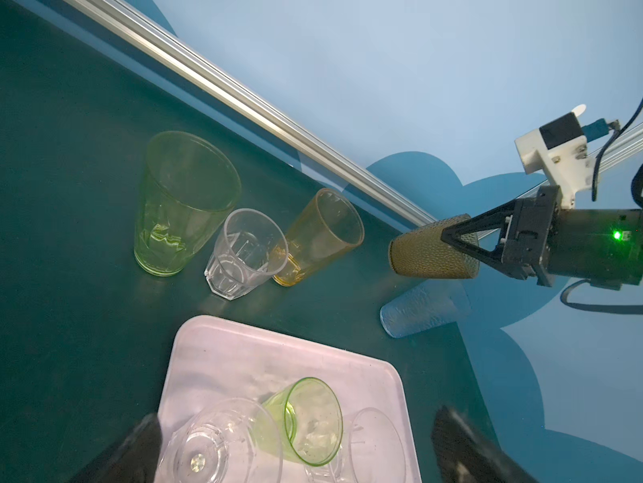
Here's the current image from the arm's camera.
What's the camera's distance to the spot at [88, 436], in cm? 19.6 centimeters from the camera.
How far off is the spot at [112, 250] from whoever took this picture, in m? I'd estimate 0.270 meters.
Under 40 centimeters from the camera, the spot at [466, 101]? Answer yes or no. no
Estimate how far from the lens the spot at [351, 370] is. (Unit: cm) Looks like 41.3 centimeters.
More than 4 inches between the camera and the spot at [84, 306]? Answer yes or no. yes
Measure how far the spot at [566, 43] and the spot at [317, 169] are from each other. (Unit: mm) About 438 millimeters apart.
